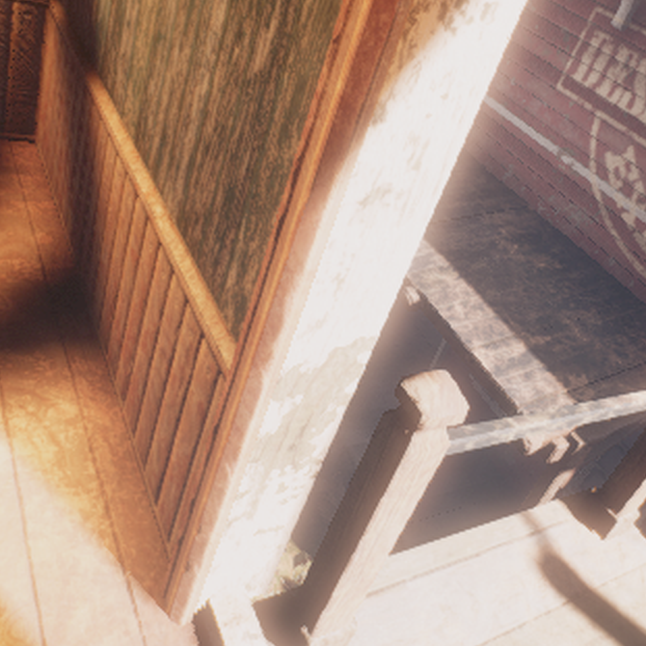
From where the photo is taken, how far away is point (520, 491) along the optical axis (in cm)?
867

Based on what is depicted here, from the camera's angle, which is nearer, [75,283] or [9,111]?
[75,283]

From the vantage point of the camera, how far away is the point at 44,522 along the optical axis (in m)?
2.31

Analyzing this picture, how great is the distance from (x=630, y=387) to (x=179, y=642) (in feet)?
16.5

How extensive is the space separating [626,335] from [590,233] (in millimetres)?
1542

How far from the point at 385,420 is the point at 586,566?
1.74 metres

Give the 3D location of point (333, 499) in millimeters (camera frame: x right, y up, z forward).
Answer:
(200, -2243, 8770)

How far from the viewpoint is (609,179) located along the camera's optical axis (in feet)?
23.5

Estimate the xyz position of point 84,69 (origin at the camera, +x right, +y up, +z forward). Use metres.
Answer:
(-1.04, 1.14, 3.10)

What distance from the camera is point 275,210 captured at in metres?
1.64

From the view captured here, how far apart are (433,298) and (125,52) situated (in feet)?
14.6

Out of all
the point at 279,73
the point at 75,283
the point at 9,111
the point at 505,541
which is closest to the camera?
the point at 279,73

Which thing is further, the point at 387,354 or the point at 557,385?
the point at 387,354

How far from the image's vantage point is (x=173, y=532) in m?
2.25

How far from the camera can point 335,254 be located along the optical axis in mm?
1423

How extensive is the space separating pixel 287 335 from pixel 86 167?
2.00 meters

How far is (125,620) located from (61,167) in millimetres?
2325

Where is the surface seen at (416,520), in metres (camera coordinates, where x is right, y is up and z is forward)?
(1.16, -2.32, 7.96)

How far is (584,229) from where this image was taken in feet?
24.6

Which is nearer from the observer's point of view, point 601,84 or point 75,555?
point 75,555

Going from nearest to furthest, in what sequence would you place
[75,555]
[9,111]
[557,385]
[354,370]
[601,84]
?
[354,370]
[75,555]
[9,111]
[557,385]
[601,84]

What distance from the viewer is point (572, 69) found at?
7510 millimetres

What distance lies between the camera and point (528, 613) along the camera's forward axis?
265cm
